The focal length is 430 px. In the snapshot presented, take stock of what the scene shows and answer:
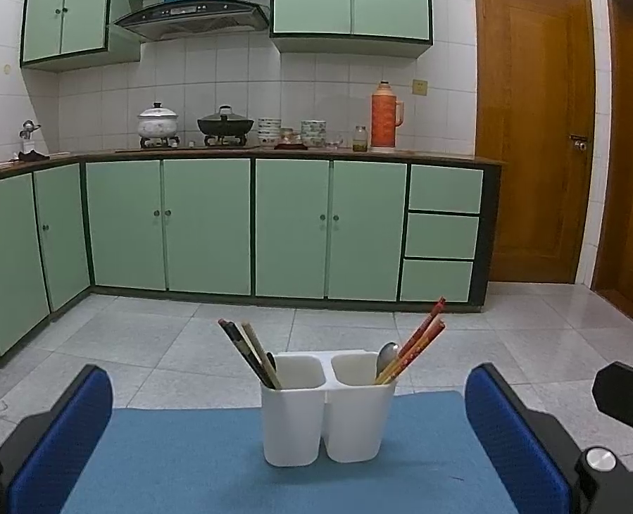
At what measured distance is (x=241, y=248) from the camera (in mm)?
2116

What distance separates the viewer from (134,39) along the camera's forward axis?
2.19 metres

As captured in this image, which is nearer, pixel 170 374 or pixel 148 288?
pixel 170 374

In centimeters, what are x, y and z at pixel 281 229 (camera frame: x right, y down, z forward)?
(-16.5, -13.4, 207.9)

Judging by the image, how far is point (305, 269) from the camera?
6.990 feet

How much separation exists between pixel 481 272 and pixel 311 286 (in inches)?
34.17

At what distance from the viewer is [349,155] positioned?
6.433 ft

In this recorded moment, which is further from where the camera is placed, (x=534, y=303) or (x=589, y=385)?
(x=534, y=303)

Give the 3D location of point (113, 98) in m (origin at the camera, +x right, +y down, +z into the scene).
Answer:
(-1.291, -1.016, 2.423)

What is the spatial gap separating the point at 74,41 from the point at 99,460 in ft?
7.60

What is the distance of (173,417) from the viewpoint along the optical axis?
0.55 m

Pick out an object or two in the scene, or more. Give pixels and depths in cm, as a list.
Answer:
- white two-compartment utensil holder (327,409): 45.8 cm
- metal spoon (387,356): 48.8 cm

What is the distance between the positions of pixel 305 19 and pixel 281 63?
0.50 metres

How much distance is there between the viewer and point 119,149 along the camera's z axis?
2.42 m

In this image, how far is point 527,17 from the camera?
219.0cm

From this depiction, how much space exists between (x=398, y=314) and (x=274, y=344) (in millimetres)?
684

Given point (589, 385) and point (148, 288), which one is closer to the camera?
point (589, 385)

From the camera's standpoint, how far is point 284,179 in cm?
200.9
